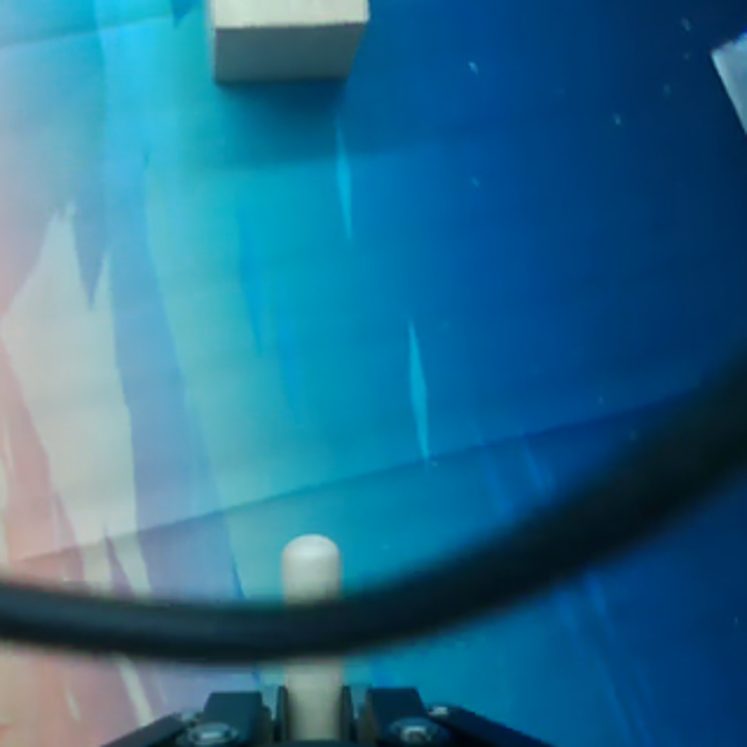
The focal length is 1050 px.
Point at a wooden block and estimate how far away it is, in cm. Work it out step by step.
Location: (282, 38)
Endpoints: (211, 42), (357, 42)
Apparent size = 357 - 211 = 146 px
Actual size ≈ 5.8 cm
Depth = focal length × actual size / apparent size = 1050 × 5.8 / 146 = 41.7 cm
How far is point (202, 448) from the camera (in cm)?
44.5
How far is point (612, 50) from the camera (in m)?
0.470
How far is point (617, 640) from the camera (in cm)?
45.4
